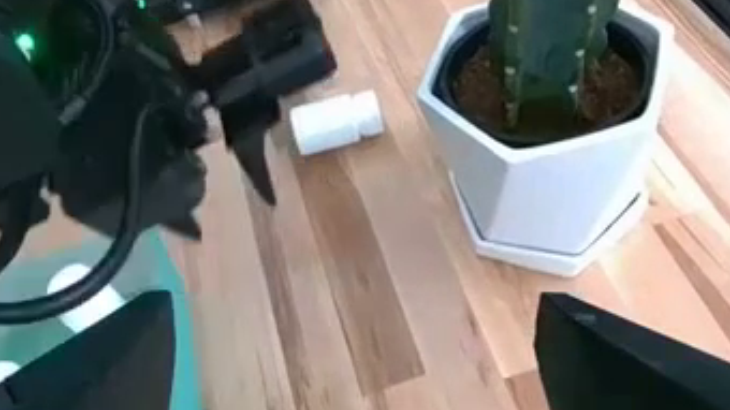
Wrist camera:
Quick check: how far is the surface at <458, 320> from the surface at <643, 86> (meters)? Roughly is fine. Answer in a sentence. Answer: Measured in 3D, the distance from the surface at <458, 320> to the surface at <643, 86> is 0.19 meters.
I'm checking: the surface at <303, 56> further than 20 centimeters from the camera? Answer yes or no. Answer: yes
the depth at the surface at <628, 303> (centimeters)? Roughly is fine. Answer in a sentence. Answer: Along the camera's viewing axis, the surface at <628, 303> is 46 centimeters out.
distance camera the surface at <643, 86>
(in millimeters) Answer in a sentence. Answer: The camera is separated from the surface at <643, 86> by 392 millimeters.
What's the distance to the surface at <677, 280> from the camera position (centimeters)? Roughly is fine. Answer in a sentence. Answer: The surface at <677, 280> is at a depth of 47 centimeters.
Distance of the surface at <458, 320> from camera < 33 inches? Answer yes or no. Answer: yes
